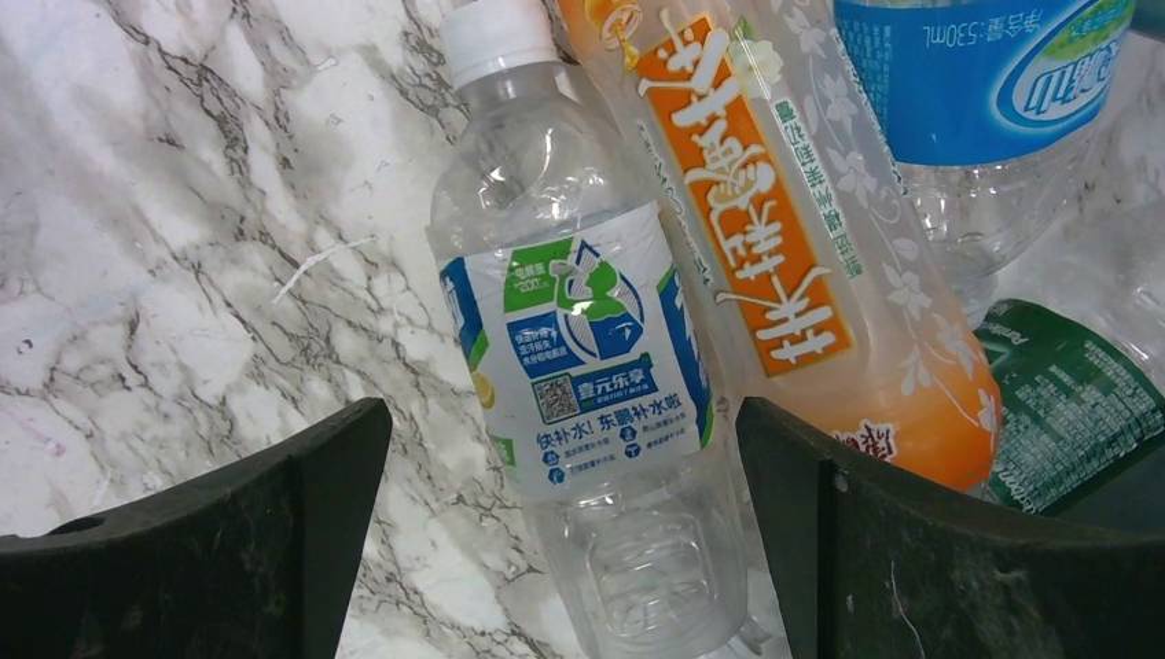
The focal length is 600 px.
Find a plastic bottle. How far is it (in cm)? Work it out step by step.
Pixel: (827, 305)
Opposite edges: (697, 274), (900, 184)
Size in pixels = sqrt((900 - 697)^2 + (274 - 184)^2) = 222 px
True size ≈ 5.3 cm
Distance = focal length * true size / size in pixels = 600 * 5.3 / 222 = 14.3 cm
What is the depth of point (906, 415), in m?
0.133
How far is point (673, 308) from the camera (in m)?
0.158
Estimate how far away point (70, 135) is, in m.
0.188
